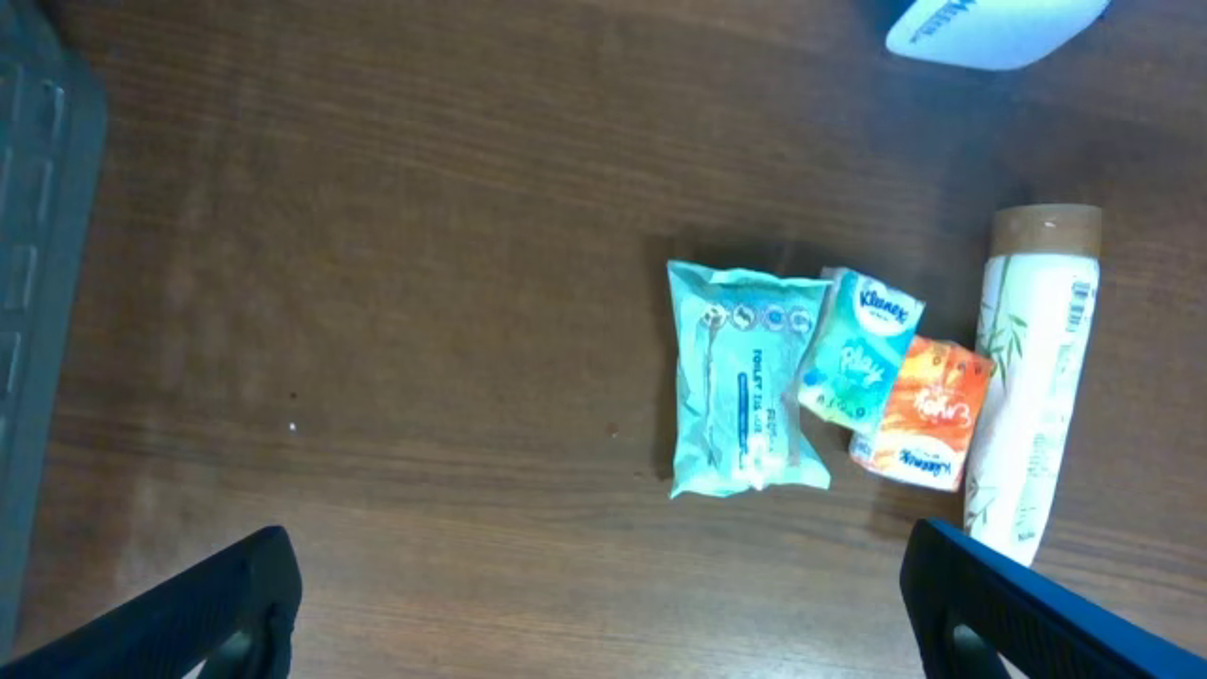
Input: After a 180-degree roll of the camera about its lens axis, is the small teal tissue packet @ x=744, y=310 pictured to the left or right of the tan cap @ x=1058, y=229?
Output: right
Input: If the wrist camera were rolled a full turn about its viewing axis before the shot, which side of the small teal tissue packet @ x=744, y=310 would the tan cap @ x=1058, y=229 appear on, right or left?
Output: right
Input: Suppose the robot wants the orange packet @ x=915, y=451 dead centre in its view. Should it rotate the camera right or left?
Output: right
